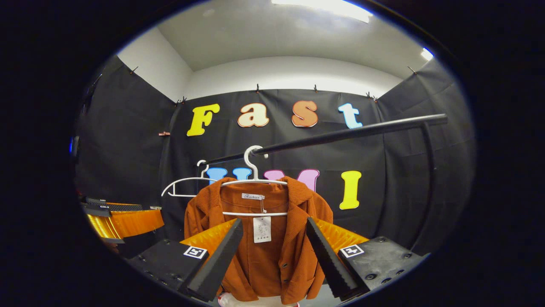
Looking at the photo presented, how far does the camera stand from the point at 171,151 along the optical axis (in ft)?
2.849

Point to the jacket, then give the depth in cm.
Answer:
[264,238], 29.4 cm

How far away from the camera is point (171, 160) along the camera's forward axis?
0.852 meters

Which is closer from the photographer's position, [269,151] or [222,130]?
[269,151]

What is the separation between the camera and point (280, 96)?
98.7 cm

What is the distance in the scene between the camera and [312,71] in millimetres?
1497

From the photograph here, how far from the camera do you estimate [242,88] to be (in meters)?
1.415

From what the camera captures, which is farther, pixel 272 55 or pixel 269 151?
pixel 272 55

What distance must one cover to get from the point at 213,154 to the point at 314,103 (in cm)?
86.1

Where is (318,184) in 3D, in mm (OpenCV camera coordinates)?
(274, 190, 785)

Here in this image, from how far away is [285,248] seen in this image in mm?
256

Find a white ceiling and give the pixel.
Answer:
(272,38)

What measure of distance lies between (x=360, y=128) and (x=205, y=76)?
7.399ft

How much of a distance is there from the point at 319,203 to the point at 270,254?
217mm

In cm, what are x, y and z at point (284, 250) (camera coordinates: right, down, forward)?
(2.7, 25.8, 25.5)

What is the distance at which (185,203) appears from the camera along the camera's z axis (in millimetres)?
791

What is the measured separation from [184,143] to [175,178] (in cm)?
31.7

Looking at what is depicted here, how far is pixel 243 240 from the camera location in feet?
0.942

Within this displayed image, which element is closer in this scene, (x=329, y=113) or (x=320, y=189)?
(x=320, y=189)
